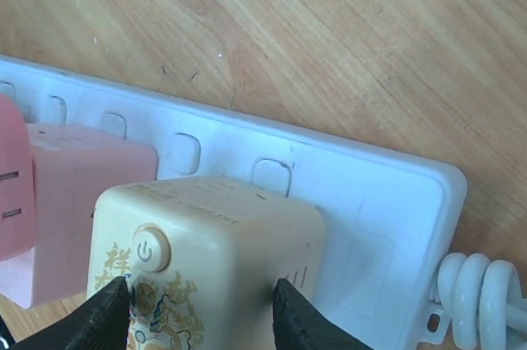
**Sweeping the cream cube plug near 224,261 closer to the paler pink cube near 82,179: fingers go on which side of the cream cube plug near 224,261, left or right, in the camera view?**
right

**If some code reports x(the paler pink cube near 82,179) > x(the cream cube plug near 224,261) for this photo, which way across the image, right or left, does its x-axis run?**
left

